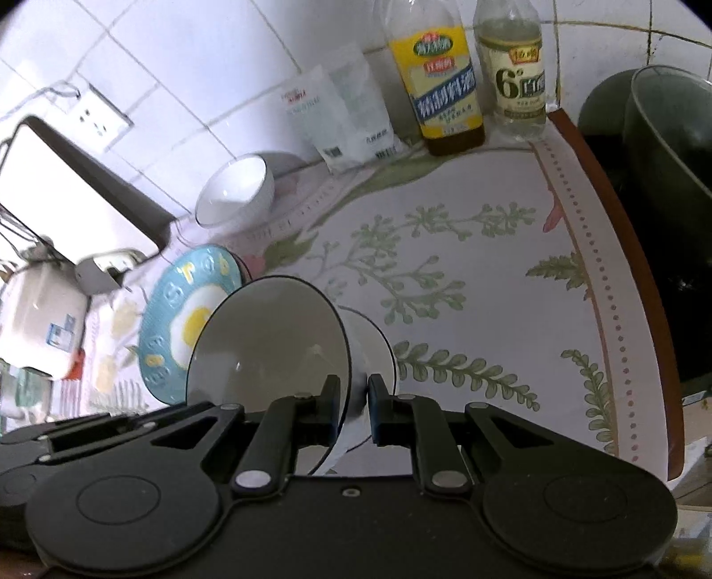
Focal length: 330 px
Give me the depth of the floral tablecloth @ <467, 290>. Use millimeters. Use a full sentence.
The floral tablecloth @ <467, 290> lies at roughly 289 mm from the camera.
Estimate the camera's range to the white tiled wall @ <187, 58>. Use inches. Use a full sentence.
The white tiled wall @ <187, 58> lies at roughly 10.2 in from the camera.
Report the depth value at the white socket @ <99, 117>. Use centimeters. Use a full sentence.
In this image, the depth of the white socket @ <99, 117> is roughly 29.1 cm.
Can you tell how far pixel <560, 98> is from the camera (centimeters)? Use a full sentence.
Pixel <560, 98> appears at a camera distance of 29.8 cm.
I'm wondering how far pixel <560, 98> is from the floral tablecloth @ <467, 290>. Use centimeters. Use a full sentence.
distance from the floral tablecloth @ <467, 290> to pixel <560, 98> is roughly 30.5 cm
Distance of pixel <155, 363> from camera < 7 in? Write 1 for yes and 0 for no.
0
